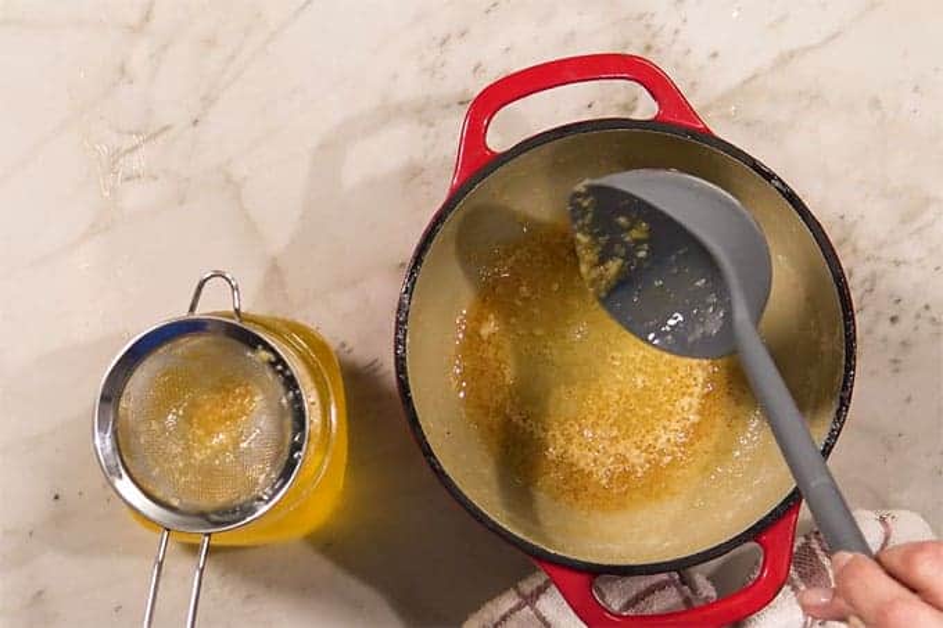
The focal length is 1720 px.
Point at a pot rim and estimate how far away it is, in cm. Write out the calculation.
Pixel: (619, 126)
Edge pixels: (398, 388), (848, 284)
Apparent span = sqrt((848 - 398)^2 + (388 - 284)^2) = 462 px
Actual span: about 20.9 cm
Distance = focal length * actual span / apparent span = 1720 * 20.9 / 462 = 77.8 cm
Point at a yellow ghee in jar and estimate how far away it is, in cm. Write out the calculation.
Pixel: (240, 405)
Edge pixels: (260, 544), (271, 316)
Apparent span = sqrt((271 - 260)^2 + (544 - 316)^2) = 228 px
Actual span: about 10.7 cm
Distance = focal length * actual span / apparent span = 1720 * 10.7 / 228 = 80.7 cm
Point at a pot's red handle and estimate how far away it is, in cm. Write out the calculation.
Pixel: (556, 79)
Edge pixels: (462, 126), (667, 76)
Apparent span = sqrt((667 - 462)^2 + (126 - 76)^2) = 211 px
Actual span: about 9.7 cm
Distance = focal length * actual span / apparent span = 1720 * 9.7 / 211 = 79.1 cm
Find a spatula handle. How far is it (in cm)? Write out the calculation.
Pixel: (798, 444)
Edge pixels: (734, 316), (856, 552)
Apparent span = sqrt((856 - 734)^2 + (552 - 316)^2) = 266 px
Actual span: about 10.9 cm
Distance = focal length * actual span / apparent span = 1720 * 10.9 / 266 = 70.5 cm
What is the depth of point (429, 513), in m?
0.868
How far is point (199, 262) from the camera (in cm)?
87.0
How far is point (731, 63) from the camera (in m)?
0.880
